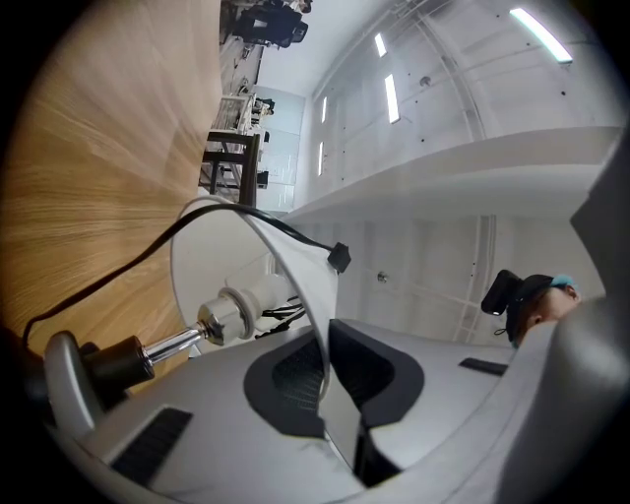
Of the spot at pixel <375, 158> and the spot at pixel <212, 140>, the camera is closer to the spot at pixel <212, 140>.
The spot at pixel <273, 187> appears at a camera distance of 5.68m.
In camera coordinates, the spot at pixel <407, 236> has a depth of 2.65m.
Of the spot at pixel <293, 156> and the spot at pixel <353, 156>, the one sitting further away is the spot at pixel <293, 156>.
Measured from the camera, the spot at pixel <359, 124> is 3.73m away.
